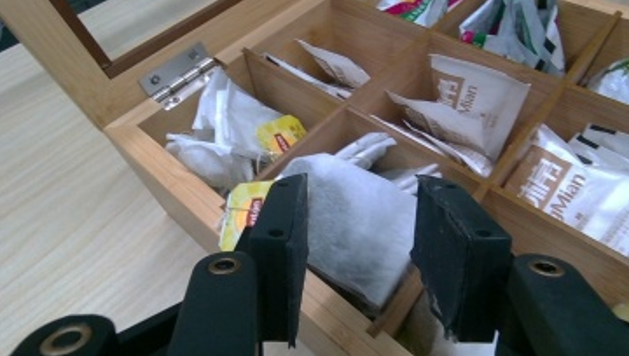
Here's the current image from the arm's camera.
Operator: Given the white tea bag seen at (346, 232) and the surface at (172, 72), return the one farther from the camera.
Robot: Between the white tea bag seen at (346, 232) and the surface at (172, 72), the one lying at greater depth is the surface at (172, 72).
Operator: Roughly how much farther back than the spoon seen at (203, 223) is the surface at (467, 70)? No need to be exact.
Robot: I can't see the spoon here.
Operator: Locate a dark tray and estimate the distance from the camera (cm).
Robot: This photo doesn't show any dark tray.
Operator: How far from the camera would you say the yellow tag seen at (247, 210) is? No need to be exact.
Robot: The yellow tag seen at (247, 210) sits 14 cm from the camera.
